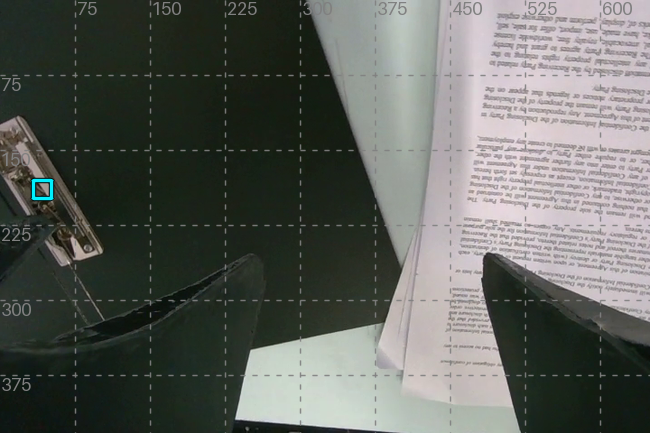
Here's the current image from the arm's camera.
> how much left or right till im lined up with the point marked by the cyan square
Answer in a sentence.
Relative to the jaws, the side-to-side position of the point marked by the cyan square is 8.9 in left.
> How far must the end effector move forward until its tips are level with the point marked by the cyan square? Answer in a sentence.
The axial distance from the jaws to the point marked by the cyan square is 3.9 in.
